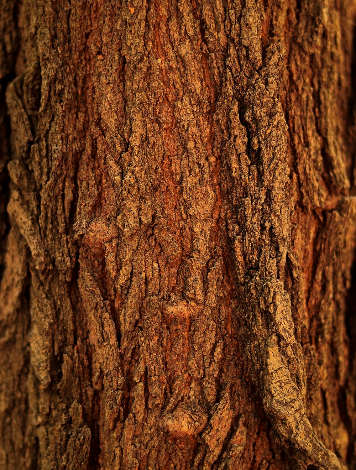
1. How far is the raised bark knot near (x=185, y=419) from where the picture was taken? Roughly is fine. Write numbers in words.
five hundred forty-eight millimetres
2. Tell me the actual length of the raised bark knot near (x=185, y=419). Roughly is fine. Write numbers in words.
forty-four millimetres
